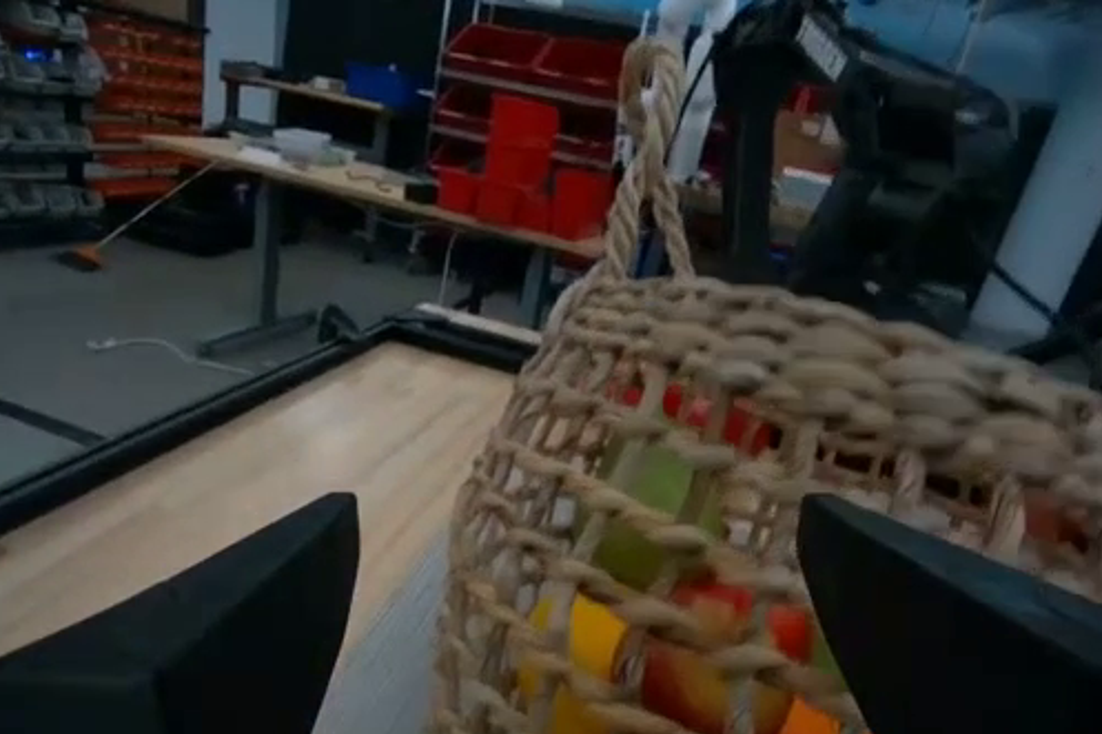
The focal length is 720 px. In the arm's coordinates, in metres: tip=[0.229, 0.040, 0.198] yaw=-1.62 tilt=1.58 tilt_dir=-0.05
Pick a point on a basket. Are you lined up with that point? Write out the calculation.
Basket: pixel (803, 373)
Where the gripper would land if lowered straight down: below the image
Error right in the image ≈ 0.056 m
Error up in the image ≈ 0.072 m
Image right, in the arm's axes = (cos(yaw), sin(yaw)) = (cos(-1.62), sin(-1.62)) = (-0.049, -0.999)
Image up, in the arm's axes = (-sin(yaw), cos(yaw)) = (0.999, -0.049)
Move = error right × image right + error up × image up = 0.056 × (-0.049, -0.999) + 0.072 × (0.999, -0.049) = (0.069, -0.059) m
Target = tip + move = (0.229, 0.040) + (0.069, -0.059) = (0.298, -0.019) m
Length of the move = √(0.069² + (-0.059)²) = 0.091 m
Lined up (within 0.02 m)? 0.091 ≥ 0.02, so no
